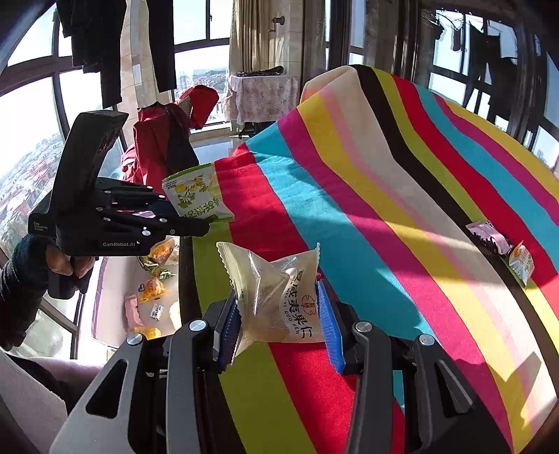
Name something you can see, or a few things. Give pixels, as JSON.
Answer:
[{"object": "clear nut snack packet", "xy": [276, 297]}]

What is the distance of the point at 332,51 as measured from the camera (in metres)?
0.984

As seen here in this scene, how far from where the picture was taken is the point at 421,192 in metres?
0.288

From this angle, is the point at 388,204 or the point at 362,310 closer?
the point at 362,310

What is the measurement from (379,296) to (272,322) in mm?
112

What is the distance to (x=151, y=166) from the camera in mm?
615

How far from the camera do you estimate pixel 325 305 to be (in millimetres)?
94

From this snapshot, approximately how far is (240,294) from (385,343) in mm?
72

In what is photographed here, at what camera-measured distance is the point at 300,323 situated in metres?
0.107

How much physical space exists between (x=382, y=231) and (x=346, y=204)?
0.190 ft

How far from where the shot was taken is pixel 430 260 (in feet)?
0.648

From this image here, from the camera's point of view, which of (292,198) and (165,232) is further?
(292,198)

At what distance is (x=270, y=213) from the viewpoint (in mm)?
245

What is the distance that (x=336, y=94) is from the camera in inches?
11.62

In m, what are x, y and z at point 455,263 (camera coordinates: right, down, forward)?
(0.209, 0.038, 0.193)

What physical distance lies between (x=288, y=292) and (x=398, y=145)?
36.1 cm

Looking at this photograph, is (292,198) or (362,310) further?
(292,198)

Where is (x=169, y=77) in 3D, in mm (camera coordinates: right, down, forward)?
(-432, -597, 584)
